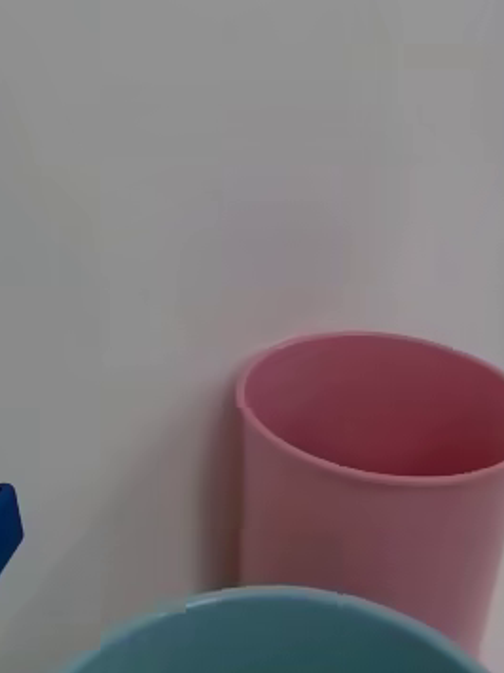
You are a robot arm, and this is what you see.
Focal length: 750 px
real distance the spot at pixel (218, 184) to the spot at pixel (459, 321) (centimeters) = 32.5
the spot at pixel (412, 127) vs the spot at pixel (180, 308) farther = spot at pixel (412, 127)
the spot at pixel (459, 620) / the spot at pixel (180, 308) distance (centimeters) = 22.7
extra camera distance the spot at pixel (396, 459) compared to the spot at pixel (218, 184) (centimeters) = 13.7
camera depth of the spot at pixel (459, 620) (centimeters) = 40.7
range to the spot at pixel (330, 65) (centimeters) = 41.6
camera range to the spot at pixel (459, 321) (centimeters) = 63.6
